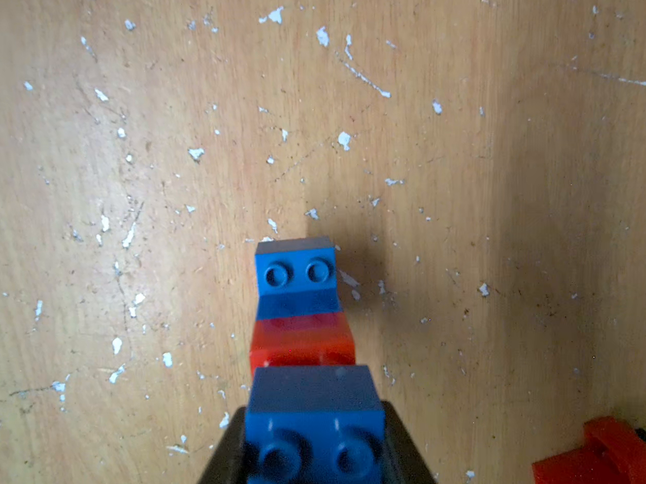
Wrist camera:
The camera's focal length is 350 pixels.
How far is the blue brick at <315, 417> from the fingertips, broken down into sideways, up-down and forward-back?
Right 0.2 centimeters, up 2.1 centimeters and back 1.3 centimeters

